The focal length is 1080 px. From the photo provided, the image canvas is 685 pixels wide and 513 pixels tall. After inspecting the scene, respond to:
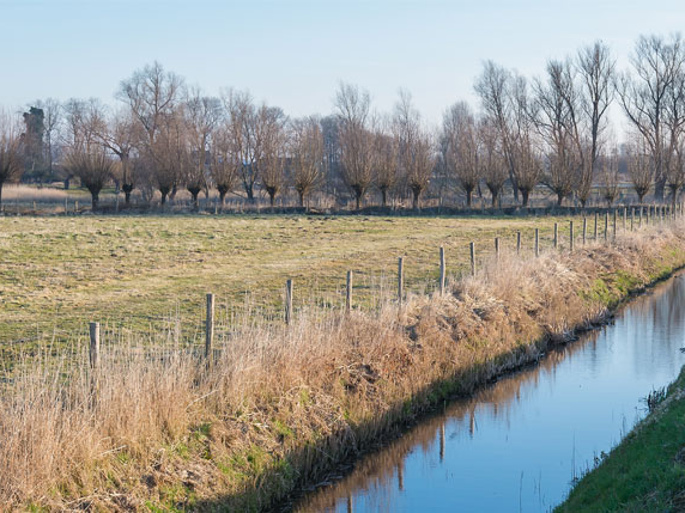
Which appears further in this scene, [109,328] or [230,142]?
[230,142]

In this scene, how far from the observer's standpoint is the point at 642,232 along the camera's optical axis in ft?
103

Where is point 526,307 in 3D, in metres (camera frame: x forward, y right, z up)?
(16.94, 2.93, -0.82)

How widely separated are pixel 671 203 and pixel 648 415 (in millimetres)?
48060

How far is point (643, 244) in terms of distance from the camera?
28113 millimetres

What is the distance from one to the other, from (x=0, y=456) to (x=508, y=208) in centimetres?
4870

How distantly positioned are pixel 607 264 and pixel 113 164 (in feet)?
159

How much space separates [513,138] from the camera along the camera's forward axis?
60.5 meters

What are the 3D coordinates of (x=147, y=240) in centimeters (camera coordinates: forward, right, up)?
(3139, -528, 43)

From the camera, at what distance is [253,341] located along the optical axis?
34.8 feet

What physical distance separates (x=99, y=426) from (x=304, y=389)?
275 centimetres

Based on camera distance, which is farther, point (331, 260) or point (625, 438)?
point (331, 260)

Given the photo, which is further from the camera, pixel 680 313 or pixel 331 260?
pixel 331 260

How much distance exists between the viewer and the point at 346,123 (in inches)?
2429

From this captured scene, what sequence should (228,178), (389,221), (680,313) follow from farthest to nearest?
1. (228,178)
2. (389,221)
3. (680,313)

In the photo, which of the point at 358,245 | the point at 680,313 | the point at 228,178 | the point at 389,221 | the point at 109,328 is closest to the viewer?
the point at 109,328

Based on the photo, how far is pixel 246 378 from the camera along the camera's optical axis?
33.1ft

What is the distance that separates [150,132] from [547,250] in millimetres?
56583

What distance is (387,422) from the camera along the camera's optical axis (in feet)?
38.7

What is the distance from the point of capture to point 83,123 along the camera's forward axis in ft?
265

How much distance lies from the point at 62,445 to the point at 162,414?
1164 mm

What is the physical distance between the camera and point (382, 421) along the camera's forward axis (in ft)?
38.4

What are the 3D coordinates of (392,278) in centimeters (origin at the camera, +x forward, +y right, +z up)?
(2172, 103, -43)
